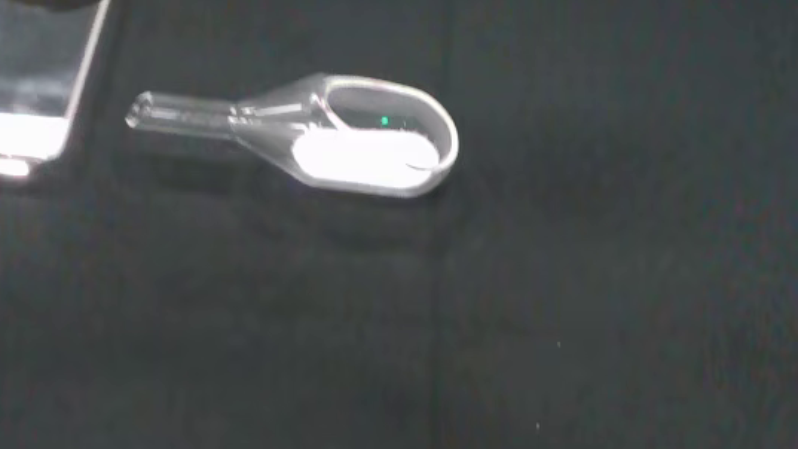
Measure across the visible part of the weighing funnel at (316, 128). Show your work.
Real size ≈ 11.3 cm
Edge pixels: (132, 102), (458, 149)
Size in pixels = √((458 - 132)² + (149 - 102)²) = 329 px
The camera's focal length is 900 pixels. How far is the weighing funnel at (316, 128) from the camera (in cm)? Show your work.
Distance from the camera = focal length × real size / size in pixels = 900 × 11.3 / 329 = 30.9 cm
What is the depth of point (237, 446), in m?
0.253
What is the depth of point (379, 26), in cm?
34.0
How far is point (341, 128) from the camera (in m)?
0.297
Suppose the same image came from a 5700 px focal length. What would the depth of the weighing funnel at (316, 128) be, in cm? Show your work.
Distance from the camera = focal length × real size / size in pixels = 5700 × 11.3 / 329 = 195.8 cm
